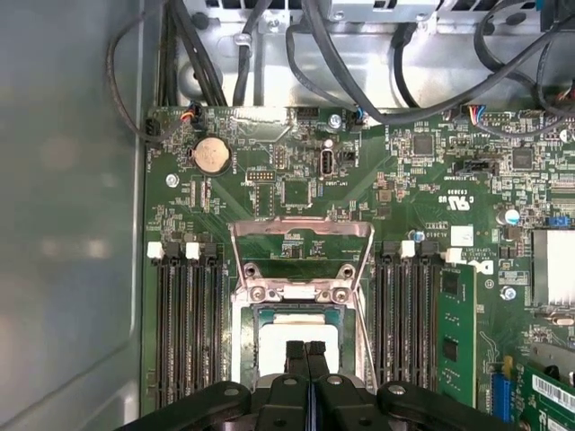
[request] Please compute the straight-line distance between the green board at (404, 180) and pixel (308, 196).
Options: 2.2 in | 4.6 in
[reply] 2.2 in
[request] does the green board at (404, 180) sit closer to the lens than pixel (557, 377) does
Options: No | Yes
[reply] No
[request] Can you tell how far pixel (569, 118) is from the camera?
Options: 27.8 in | 8.1 in | 12.2 in | 18.4 in
[reply] 8.1 in
[request] Say whether pixel (30, 268) sits closer to the lens than pixel (531, 236) does.
Options: Yes | No
[reply] Yes
[request] Estimate the distance between the camera and pixel (190, 254).
Options: 11.6 in | 7.4 in
[reply] 7.4 in
